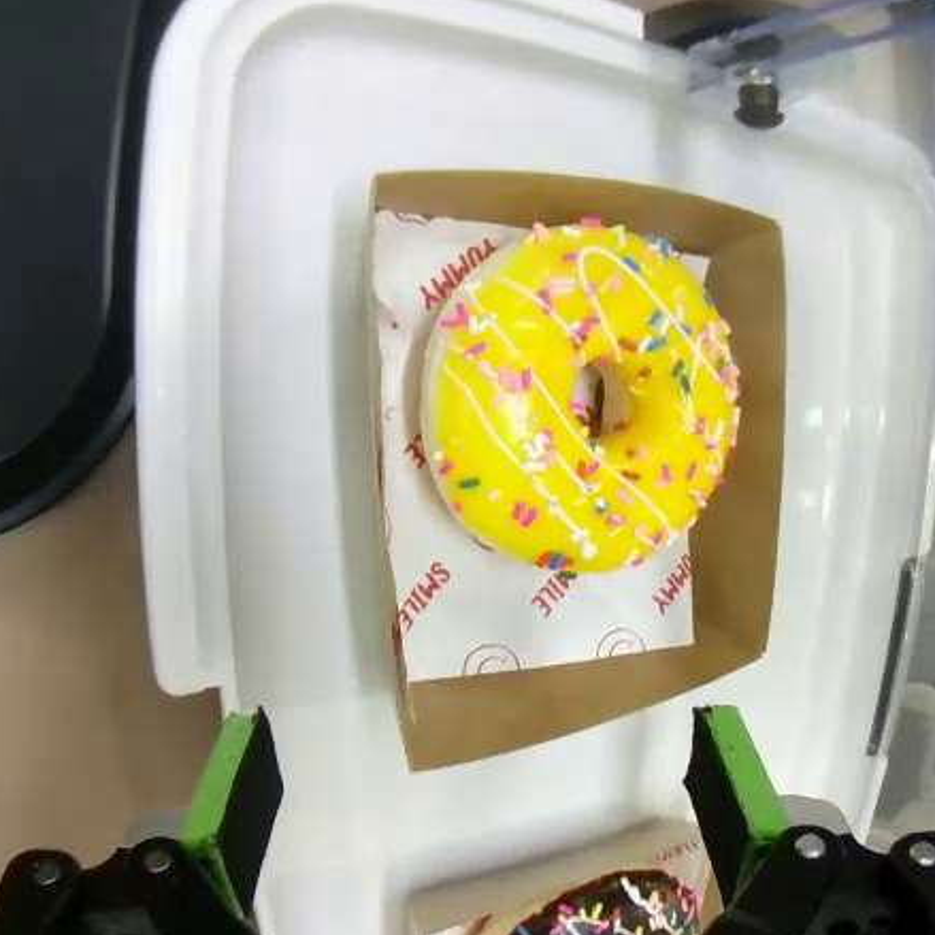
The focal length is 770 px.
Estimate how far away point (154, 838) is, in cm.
8.9
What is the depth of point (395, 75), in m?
0.183
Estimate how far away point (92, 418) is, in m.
0.158
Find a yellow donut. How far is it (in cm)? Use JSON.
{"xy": [567, 490], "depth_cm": 18.8}
